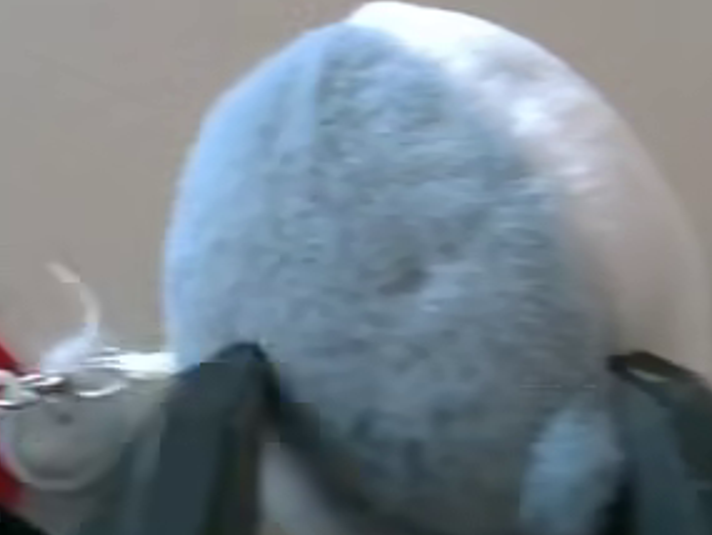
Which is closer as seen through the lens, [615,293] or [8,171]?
[615,293]

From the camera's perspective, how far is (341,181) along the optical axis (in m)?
0.120

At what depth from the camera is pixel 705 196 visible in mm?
211

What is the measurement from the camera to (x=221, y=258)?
0.424 feet

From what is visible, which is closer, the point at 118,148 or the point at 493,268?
the point at 493,268

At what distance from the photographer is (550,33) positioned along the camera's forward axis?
0.225 meters

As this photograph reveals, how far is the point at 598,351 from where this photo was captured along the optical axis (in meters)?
0.110

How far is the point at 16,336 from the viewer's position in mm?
180

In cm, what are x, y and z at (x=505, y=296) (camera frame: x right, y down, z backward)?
(1.7, 0.3, -11.0)

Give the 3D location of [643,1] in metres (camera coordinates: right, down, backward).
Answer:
(0.067, -0.062, -0.232)

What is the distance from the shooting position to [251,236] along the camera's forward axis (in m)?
0.126

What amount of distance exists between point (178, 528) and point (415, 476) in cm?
3.6

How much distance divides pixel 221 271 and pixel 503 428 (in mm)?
43

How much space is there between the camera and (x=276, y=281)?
0.123 metres

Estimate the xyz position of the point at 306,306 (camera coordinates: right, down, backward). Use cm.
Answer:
(-0.6, 0.5, -12.0)

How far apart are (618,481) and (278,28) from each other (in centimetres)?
14.3

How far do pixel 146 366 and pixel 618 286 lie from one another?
0.307 ft

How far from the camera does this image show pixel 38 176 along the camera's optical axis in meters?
0.197

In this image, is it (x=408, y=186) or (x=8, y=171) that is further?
(x=8, y=171)

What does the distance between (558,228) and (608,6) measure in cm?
13.7

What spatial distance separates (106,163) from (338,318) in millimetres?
99
